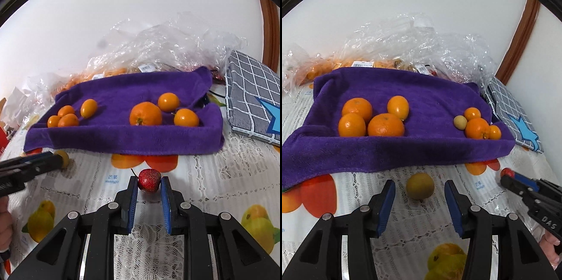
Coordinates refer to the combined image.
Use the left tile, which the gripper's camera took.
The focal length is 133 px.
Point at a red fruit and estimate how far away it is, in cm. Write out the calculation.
Position in the image: (149, 180)
Endpoints: (148, 193), (150, 168)
Span in the image = sqrt((150 - 148)**2 + (193 - 168)**2) = 25 px
Physical span ~ 2.2 cm
Distance = focal length * physical span / span in the image = 133 * 2.2 / 25 = 11.7 cm
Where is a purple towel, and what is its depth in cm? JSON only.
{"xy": [125, 133], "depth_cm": 15.0}
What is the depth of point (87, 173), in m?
0.156
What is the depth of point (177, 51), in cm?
29.4
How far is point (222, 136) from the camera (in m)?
0.161
